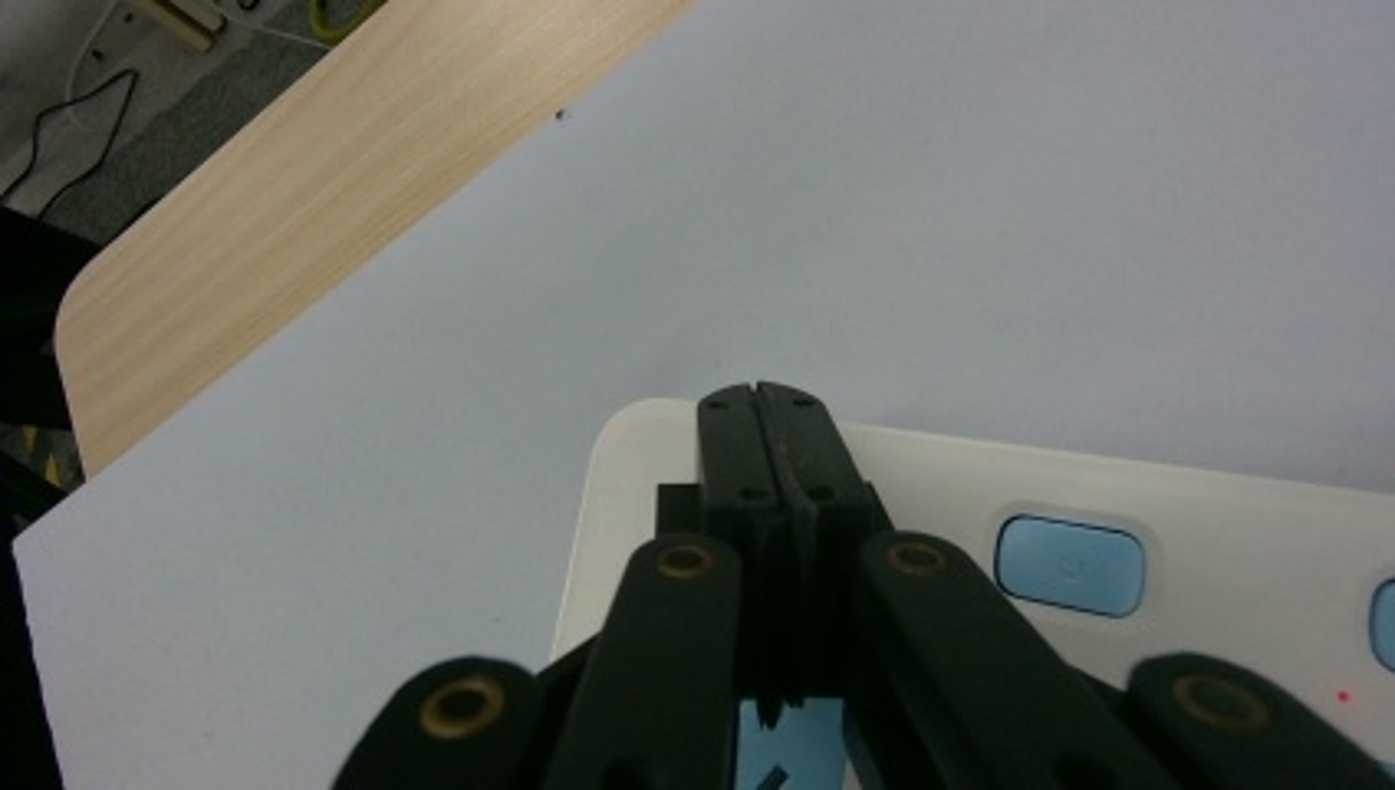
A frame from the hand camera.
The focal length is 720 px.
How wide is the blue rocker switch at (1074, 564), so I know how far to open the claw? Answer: 1.1 cm.
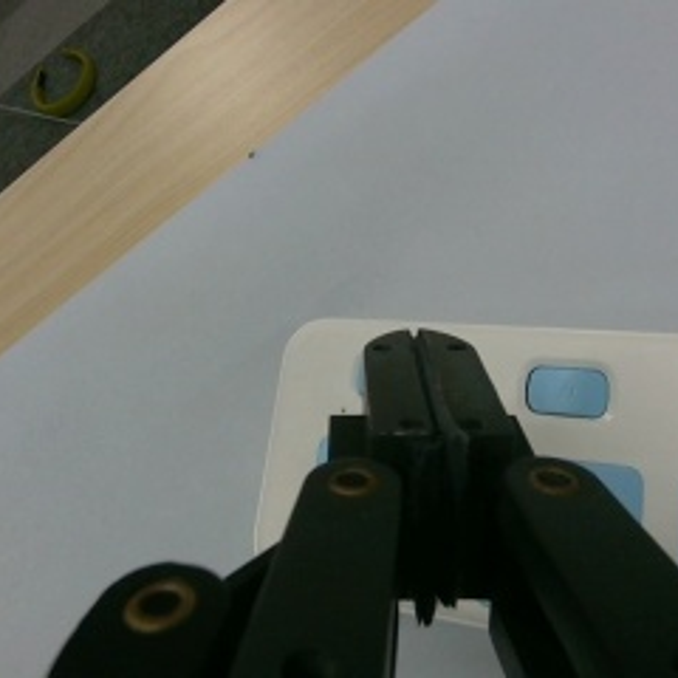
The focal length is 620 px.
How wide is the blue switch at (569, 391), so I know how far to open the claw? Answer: 1.2 cm.
